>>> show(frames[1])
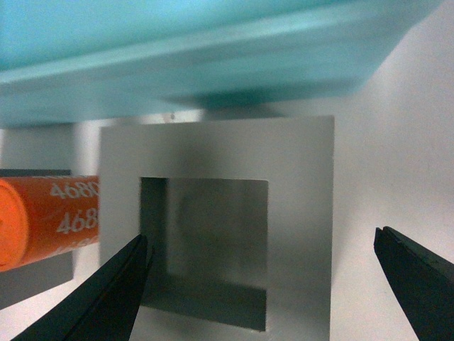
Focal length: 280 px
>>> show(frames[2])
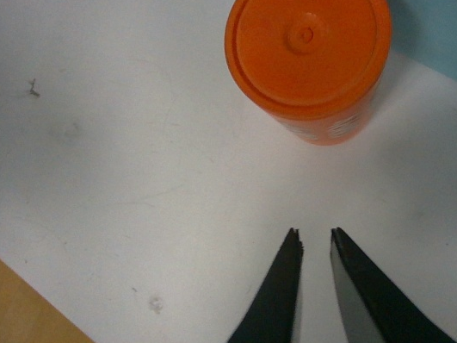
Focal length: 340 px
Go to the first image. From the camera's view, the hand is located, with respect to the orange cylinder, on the right.
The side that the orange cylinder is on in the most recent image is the right.
